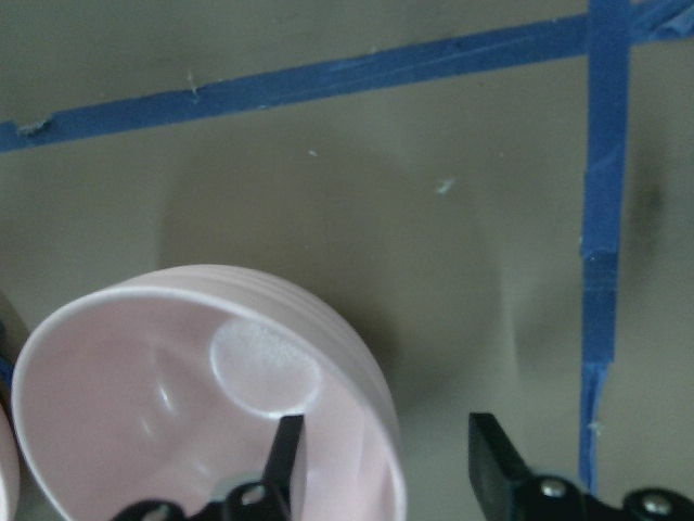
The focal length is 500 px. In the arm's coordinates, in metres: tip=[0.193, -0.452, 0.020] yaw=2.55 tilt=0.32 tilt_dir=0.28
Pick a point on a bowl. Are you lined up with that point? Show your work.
Bowl: at (155, 388)
Where the gripper would land: (386, 443)
Gap right in the image: about -0.095 m
Gap up in the image: about -0.004 m
Image right, in the arm's axes = (cos(yaw), sin(yaw)) = (cos(2.55), sin(2.55)) = (-0.830, 0.558)
Image up, in the arm's axes = (-sin(yaw), cos(yaw)) = (-0.558, -0.830)
Move = gap right * image right + gap up * image up = -0.095 * (-0.830, 0.558) + (-0.004) * (-0.558, -0.830) = (0.081, -0.050) m
Goal = tip + move = (0.193, -0.452) + (0.081, -0.050) = (0.274, -0.502) m
Distance to move = sqrt(0.081^2 + (-0.050)^2) = 0.095 m
Lined up (within 0.02 m)? 0.095 >= 0.02, so no
